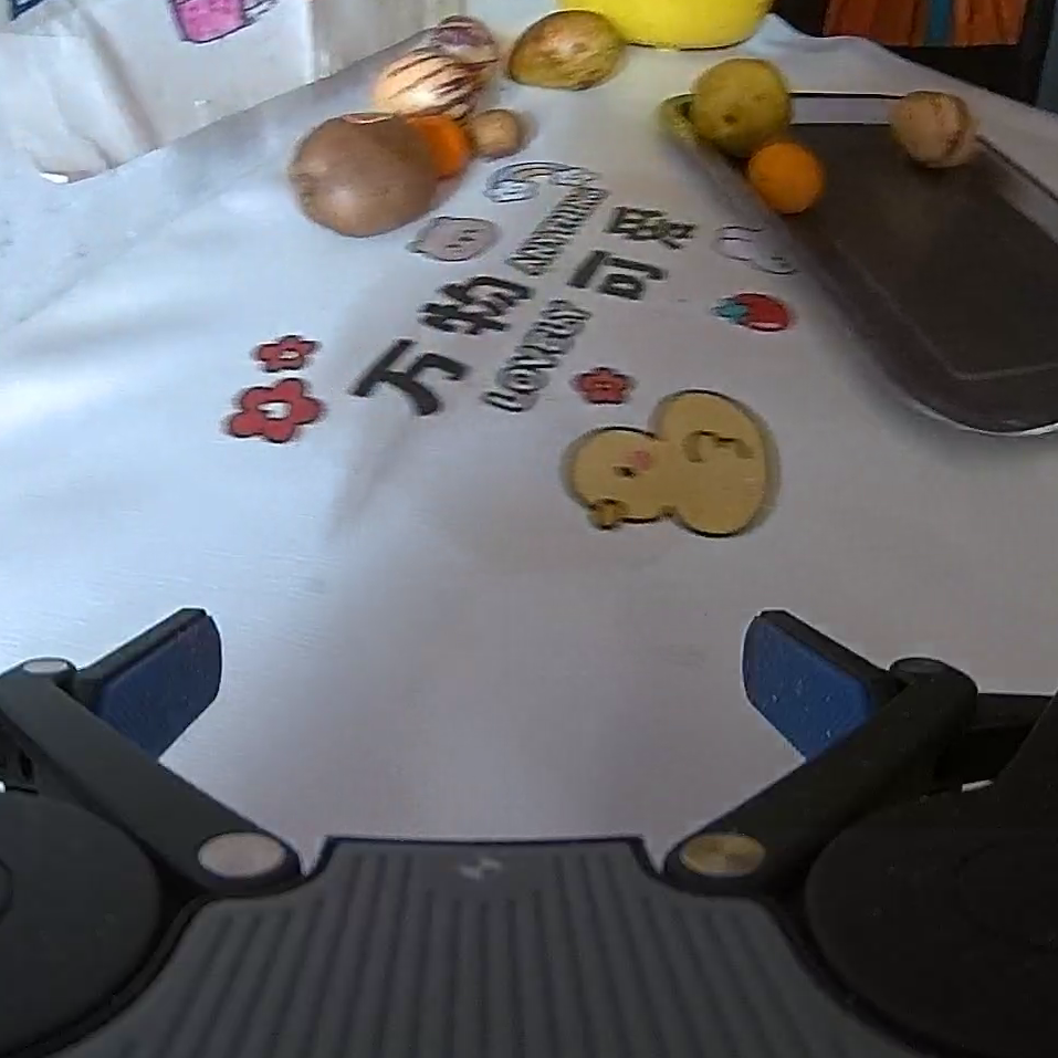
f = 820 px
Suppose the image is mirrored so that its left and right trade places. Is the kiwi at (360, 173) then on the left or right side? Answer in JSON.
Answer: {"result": "right"}
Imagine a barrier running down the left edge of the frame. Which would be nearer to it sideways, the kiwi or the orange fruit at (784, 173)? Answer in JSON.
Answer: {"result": "the kiwi"}
